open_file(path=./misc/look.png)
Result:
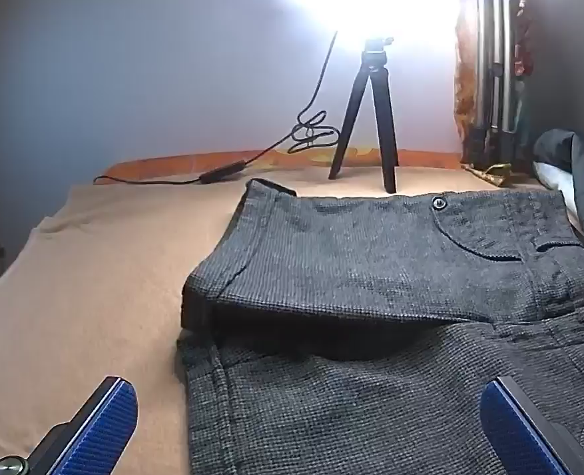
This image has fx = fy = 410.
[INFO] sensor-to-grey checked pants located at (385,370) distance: 287 millimetres
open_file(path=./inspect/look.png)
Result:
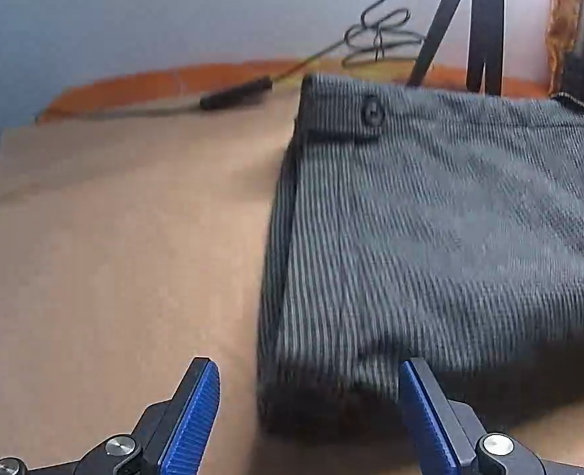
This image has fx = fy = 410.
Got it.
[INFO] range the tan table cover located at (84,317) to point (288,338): 140 millimetres
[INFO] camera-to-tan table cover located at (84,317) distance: 216 millimetres
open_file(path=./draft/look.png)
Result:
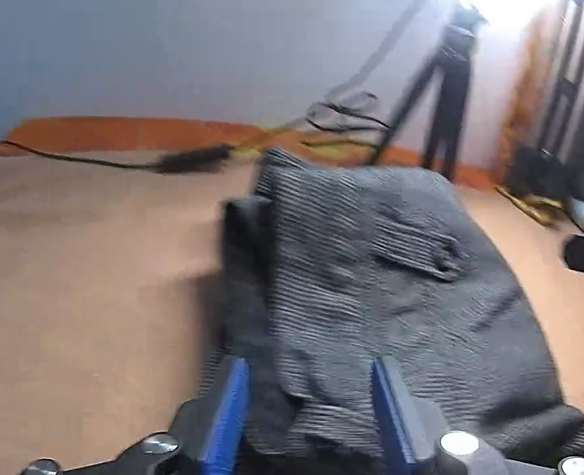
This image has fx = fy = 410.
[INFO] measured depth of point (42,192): 328 millimetres
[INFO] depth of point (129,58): 419 millimetres
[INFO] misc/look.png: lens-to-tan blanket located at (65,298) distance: 391 millimetres
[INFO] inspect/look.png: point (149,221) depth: 266 millimetres
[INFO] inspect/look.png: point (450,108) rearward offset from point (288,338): 147 millimetres
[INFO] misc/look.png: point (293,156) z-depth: 620 millimetres
